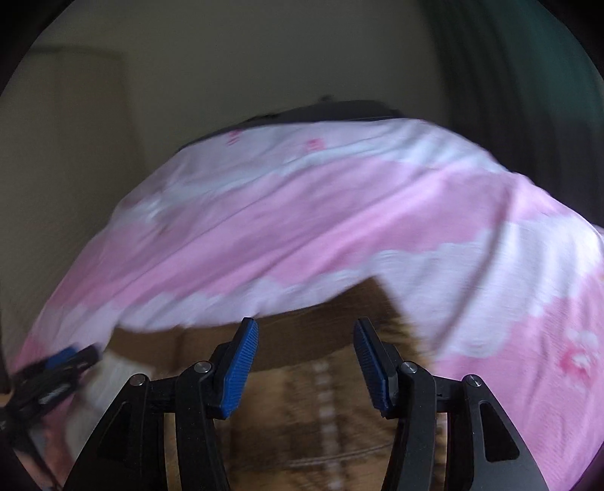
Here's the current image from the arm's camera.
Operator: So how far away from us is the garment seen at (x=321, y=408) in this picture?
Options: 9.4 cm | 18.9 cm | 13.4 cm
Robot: 13.4 cm
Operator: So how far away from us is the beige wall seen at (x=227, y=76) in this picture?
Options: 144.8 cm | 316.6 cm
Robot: 144.8 cm
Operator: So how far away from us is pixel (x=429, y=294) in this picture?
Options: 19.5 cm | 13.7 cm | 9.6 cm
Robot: 19.5 cm
